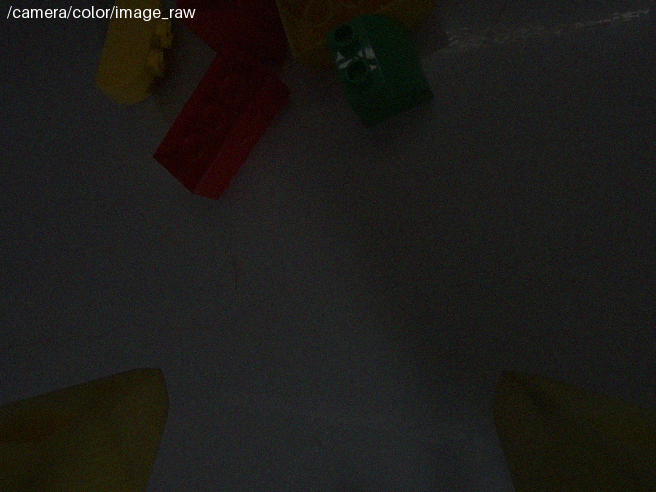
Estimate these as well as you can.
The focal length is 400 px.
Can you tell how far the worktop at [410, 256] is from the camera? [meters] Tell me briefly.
Around 0.168 m.
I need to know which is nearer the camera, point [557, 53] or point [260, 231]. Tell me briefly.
Point [557, 53].
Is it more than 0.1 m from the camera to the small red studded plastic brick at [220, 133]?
Yep
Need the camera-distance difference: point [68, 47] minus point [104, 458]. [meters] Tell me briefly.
0.179 m.
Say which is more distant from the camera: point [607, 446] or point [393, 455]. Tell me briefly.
Point [393, 455] is the farther one.
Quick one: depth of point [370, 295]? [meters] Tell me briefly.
0.173 m from the camera.
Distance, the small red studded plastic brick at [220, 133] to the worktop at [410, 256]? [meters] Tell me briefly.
The distance is about 0.099 m.
